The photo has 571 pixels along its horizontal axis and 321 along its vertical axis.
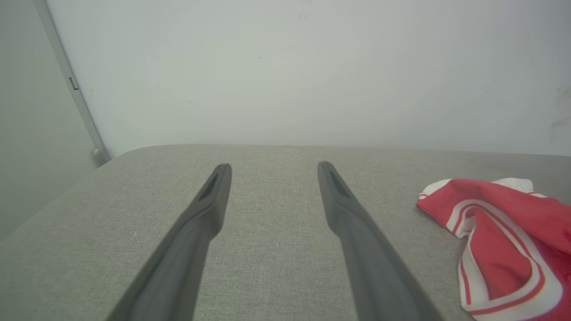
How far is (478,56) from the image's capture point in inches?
20.44

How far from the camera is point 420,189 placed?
319mm

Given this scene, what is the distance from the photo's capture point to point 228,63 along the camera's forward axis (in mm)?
572

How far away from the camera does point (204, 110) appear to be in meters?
0.641

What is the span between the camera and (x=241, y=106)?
62.6 centimetres

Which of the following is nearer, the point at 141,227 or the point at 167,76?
the point at 141,227

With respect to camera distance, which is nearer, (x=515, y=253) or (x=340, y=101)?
(x=515, y=253)

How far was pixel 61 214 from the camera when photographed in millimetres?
291

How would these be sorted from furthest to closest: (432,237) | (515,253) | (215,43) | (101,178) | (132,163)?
(215,43) → (132,163) → (101,178) → (432,237) → (515,253)

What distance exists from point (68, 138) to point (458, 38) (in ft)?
3.546

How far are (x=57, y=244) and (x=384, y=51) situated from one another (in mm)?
695

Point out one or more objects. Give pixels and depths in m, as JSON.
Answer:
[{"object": "vertical metal rail", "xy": [71, 84], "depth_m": 0.607}]

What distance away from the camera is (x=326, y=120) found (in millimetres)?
626

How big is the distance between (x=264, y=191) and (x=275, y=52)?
390 mm

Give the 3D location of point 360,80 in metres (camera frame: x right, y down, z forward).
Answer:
(0.204, -0.193, 0.568)

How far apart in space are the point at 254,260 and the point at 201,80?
52.7 cm

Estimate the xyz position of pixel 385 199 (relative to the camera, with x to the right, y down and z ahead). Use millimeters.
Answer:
(141, 63, 299)

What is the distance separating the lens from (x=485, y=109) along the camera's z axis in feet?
1.898
